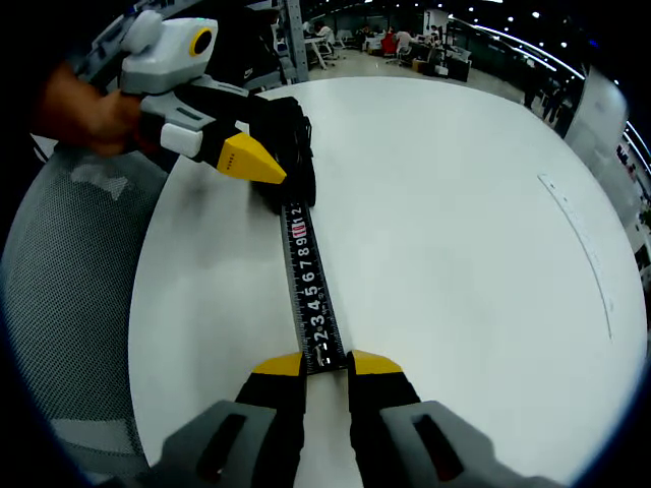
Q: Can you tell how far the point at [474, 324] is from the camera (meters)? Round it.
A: In this image, the depth of the point at [474, 324] is roughly 0.12 m.
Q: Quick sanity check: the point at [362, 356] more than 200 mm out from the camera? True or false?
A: false
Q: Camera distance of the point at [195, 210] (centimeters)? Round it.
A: The range from the camera to the point at [195, 210] is 20 cm.
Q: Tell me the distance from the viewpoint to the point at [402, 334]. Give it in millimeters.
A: Seen from the camera, the point at [402, 334] lies at a depth of 128 mm.
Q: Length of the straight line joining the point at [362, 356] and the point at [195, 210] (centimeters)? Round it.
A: The straight-line distance between the point at [362, 356] and the point at [195, 210] is 22 cm.
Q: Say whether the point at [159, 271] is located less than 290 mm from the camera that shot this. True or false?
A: true
